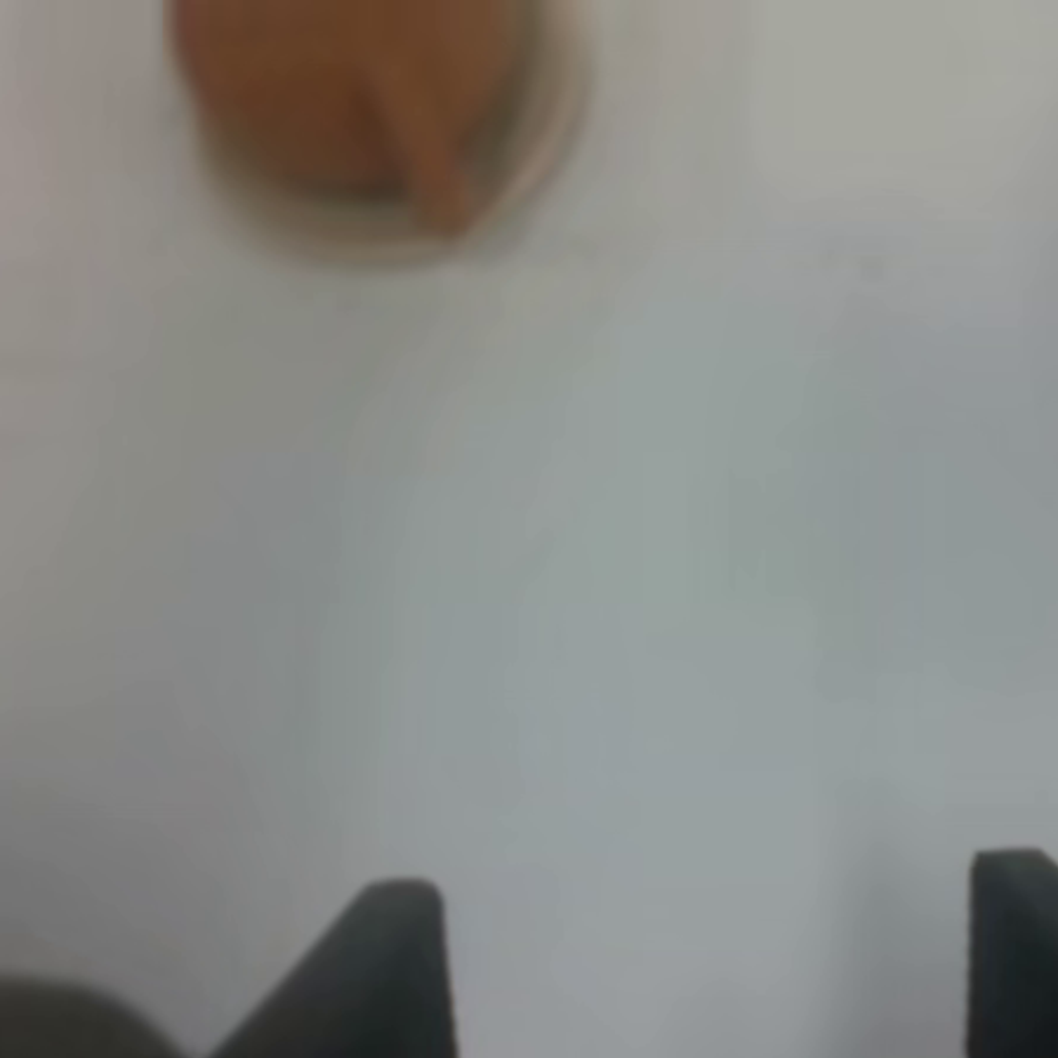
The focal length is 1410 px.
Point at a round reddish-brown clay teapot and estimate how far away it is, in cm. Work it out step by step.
Position in the image: (347, 95)
Edge pixels: (206, 116), (491, 116)
Apparent size = 491 − 206 = 285 px
True size ≈ 7.4 cm
Distance = focal length × true size ÷ apparent size = 1410 × 7.4 ÷ 285 = 36.6 cm
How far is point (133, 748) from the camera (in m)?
0.353
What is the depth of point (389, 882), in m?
0.332
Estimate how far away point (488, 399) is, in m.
0.376
